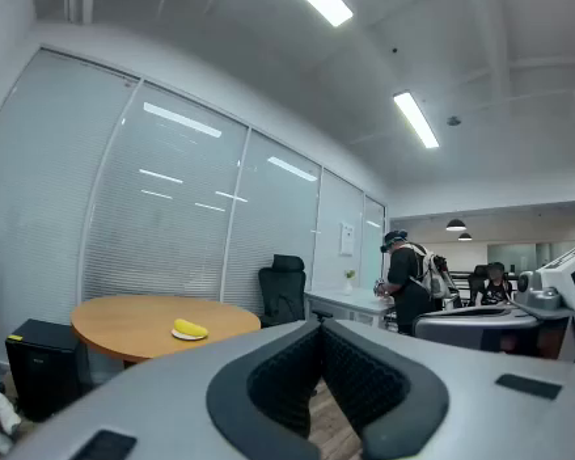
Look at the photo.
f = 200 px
Q: Any idea how far the spot at 448,156 is from the spot at 408,84? In metres, please.
A: roughly 1.81 meters
Q: delta depth the spot at 461,127 vs the spot at 161,270? In metres, please.
A: roughly 0.83 meters
Q: What distance is the spot at 408,84 from the camera at? In metres, please.
A: roughly 1.97 meters
Q: How far would I have to move to get from the spot at 461,127 to the spot at 283,244 in a straight line? In metres, please.
A: roughly 3.32 meters
Q: Which sits in front relative to the camera, the spot at 218,133 or the spot at 286,226?
A: the spot at 218,133
Q: Could you work out the distance between the spot at 286,226 and the spot at 218,133? In metres, please.
A: roughly 1.12 meters
